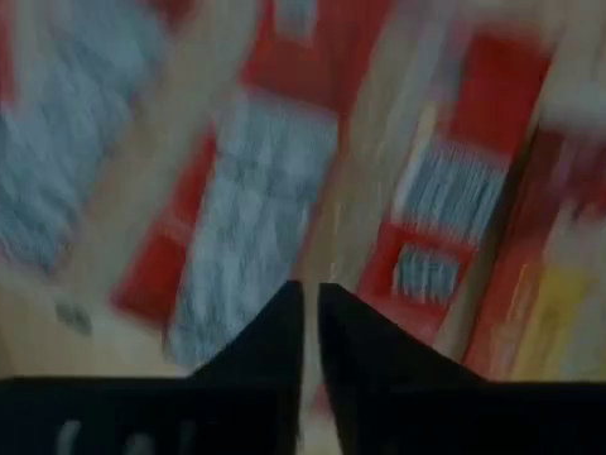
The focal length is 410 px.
### Depth reading at the point at (586, 123)?
The depth is 152 millimeters.

### How far back from the lens is the point at (457, 151)?
That's 148 millimeters.

### Judge whether the point at (587, 66) lies more than 300 millimeters away from the camera. Reply YES or NO.
NO.

### From the viewpoint of this shot, is the point at (91, 163) under 100 millimeters away? Reply YES or NO.
NO.

### quick q: the point at (508, 94) under 60 millimeters from the cam? Reply YES or NO.
NO.

### Q: distance between the point at (91, 163) and the point at (342, 185)?
Roughly 96 millimeters in a straight line.

### How far from the point at (457, 151) is the point at (586, 123)?
I get 48 millimeters.

### So how far away from us is the point at (508, 86) in this picture?
Around 148 millimeters.

